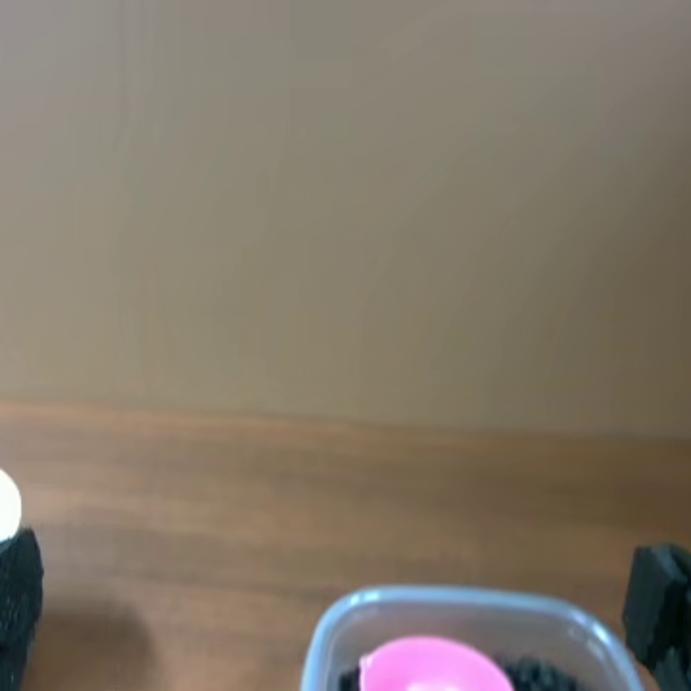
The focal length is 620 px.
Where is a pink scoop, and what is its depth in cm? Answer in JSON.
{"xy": [421, 663], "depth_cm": 32.5}
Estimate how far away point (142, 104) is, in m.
0.537
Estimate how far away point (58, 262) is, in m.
0.601
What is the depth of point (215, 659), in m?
0.385
